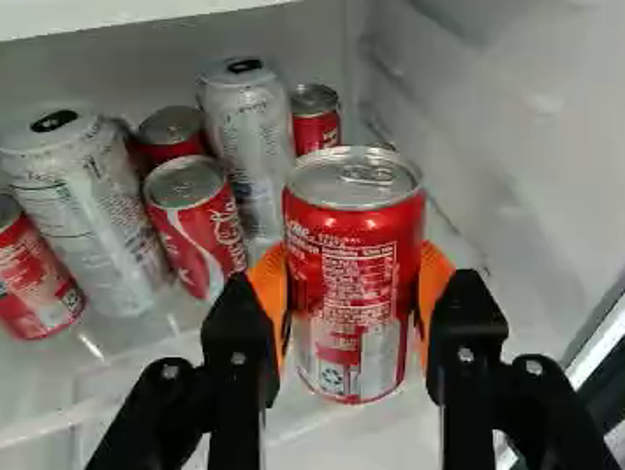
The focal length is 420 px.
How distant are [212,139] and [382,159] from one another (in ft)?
0.601

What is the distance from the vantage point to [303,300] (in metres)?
0.170

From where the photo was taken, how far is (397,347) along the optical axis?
0.590 feet

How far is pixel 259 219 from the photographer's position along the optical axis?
0.349 m

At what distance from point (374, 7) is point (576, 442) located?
0.407 m

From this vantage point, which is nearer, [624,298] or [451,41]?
[624,298]

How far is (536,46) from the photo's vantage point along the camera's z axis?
21.8 cm

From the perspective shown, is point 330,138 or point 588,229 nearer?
point 588,229

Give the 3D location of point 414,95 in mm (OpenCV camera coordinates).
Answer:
(93, -127, 368)

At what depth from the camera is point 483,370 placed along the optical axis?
0.125 metres

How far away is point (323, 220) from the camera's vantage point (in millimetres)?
144

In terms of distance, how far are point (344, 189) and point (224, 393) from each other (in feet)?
0.243

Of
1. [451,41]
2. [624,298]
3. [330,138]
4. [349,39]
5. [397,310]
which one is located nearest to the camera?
[397,310]

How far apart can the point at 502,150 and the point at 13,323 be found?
0.350 metres

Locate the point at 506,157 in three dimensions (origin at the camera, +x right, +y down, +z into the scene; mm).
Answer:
(132, -53, 273)

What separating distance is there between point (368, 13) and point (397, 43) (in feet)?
0.214

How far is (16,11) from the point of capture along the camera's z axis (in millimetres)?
133

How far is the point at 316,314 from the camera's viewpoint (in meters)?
0.169

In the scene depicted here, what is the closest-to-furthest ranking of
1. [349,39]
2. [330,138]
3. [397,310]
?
[397,310] → [330,138] → [349,39]

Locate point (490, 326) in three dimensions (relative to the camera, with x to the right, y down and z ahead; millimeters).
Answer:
(56, 29, 131)

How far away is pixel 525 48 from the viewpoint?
22.6 centimetres

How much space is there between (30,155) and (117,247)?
0.077 metres

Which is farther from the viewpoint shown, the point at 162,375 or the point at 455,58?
the point at 455,58
